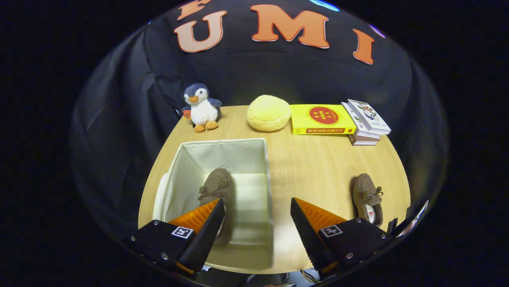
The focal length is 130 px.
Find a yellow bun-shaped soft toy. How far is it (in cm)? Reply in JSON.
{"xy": [269, 112], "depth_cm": 42.4}
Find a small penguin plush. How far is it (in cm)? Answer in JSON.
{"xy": [204, 106], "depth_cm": 46.1}
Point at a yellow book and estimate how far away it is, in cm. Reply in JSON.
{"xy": [317, 118], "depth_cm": 46.9}
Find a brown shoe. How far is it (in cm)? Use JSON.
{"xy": [218, 187], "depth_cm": 26.1}
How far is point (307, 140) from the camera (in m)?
0.467
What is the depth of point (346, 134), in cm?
47.8
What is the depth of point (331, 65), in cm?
44.5
